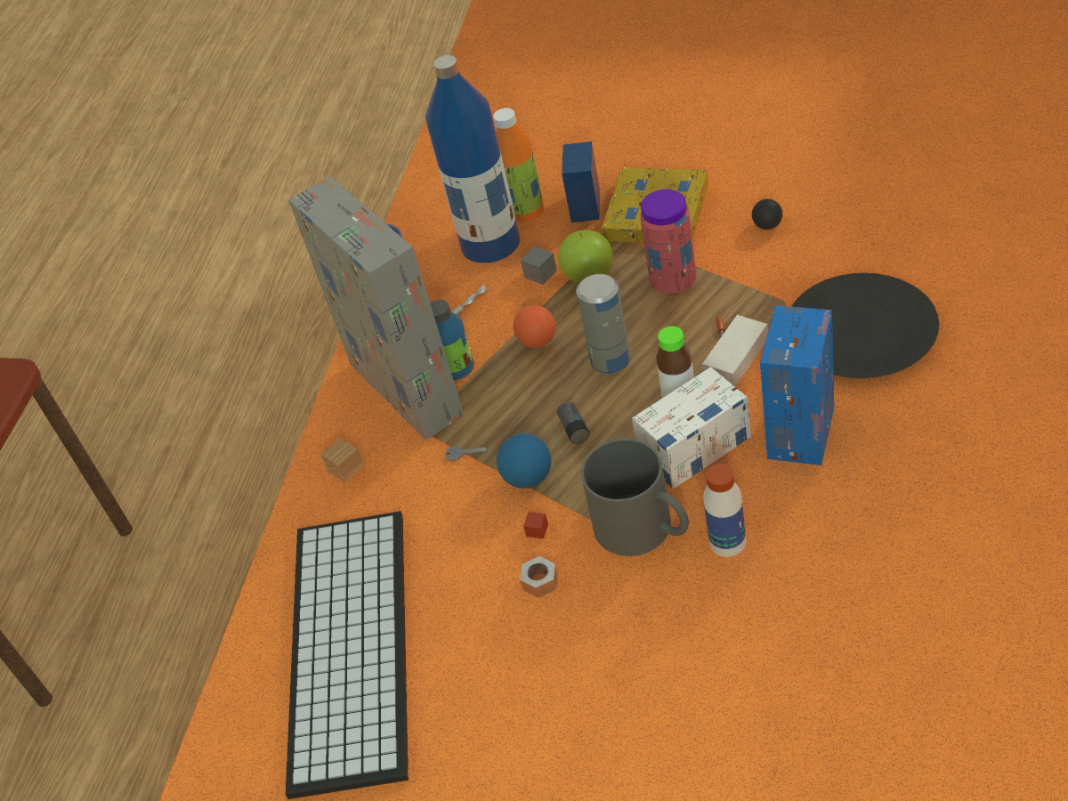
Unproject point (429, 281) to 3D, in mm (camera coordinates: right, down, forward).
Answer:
(-149, -170, 2027)

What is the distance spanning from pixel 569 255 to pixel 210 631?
43.35 inches

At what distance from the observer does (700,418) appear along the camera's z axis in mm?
1664

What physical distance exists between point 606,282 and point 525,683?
0.513 metres

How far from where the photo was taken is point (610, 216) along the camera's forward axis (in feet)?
6.620

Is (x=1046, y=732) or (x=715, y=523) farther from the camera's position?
(x=715, y=523)

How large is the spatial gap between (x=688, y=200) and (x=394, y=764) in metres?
0.923

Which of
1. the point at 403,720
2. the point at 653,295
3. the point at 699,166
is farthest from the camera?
the point at 699,166

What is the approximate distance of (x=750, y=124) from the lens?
2.148m

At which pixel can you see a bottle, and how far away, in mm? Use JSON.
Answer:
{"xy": [673, 360], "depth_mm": 1710}

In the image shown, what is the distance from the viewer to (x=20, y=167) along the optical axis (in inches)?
146.28

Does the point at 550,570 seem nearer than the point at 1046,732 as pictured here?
No

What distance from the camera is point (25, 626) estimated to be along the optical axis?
266.0cm

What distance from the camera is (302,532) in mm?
1729

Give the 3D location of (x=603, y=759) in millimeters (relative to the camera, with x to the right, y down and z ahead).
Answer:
(72, 372, 1469)

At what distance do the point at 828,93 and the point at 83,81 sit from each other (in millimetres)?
2510

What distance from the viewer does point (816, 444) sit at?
165.6 cm

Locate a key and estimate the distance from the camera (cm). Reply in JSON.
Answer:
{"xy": [458, 452], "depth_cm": 178.8}

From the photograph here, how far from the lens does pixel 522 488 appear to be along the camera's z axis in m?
1.714
